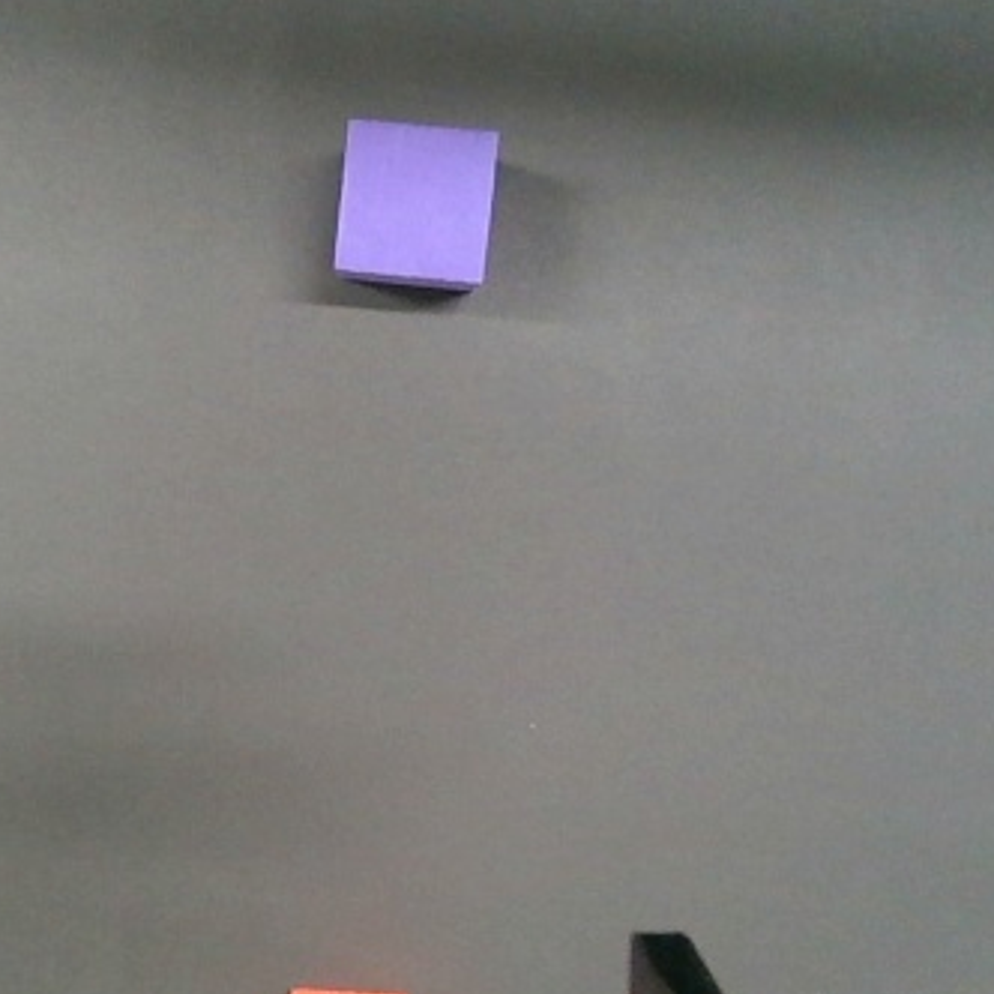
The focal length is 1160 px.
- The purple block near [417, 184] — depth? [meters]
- Around 0.466 meters.
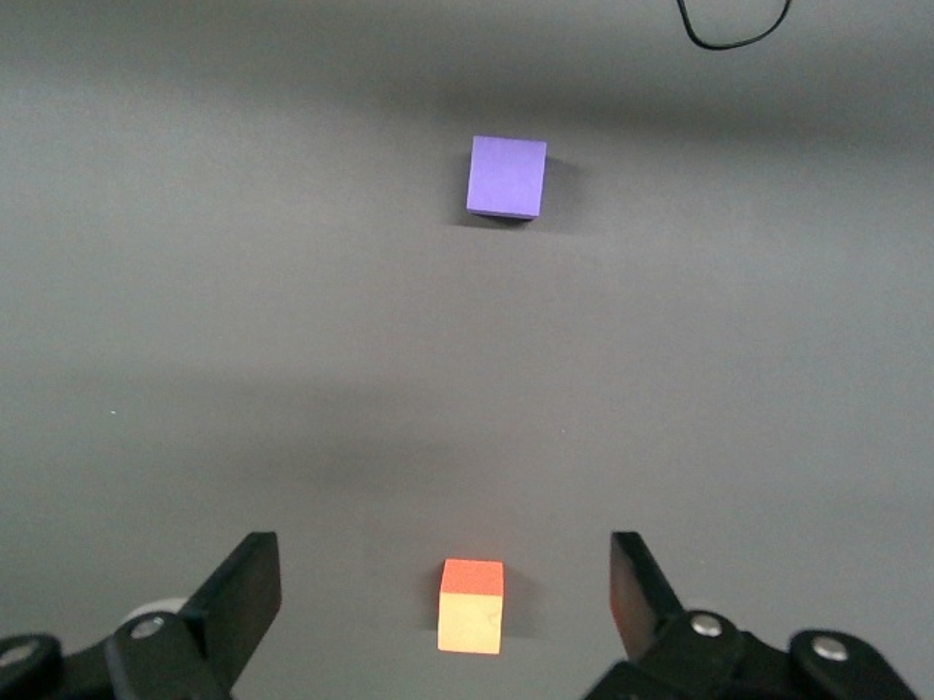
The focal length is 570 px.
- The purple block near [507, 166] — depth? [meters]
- Around 0.466 meters.
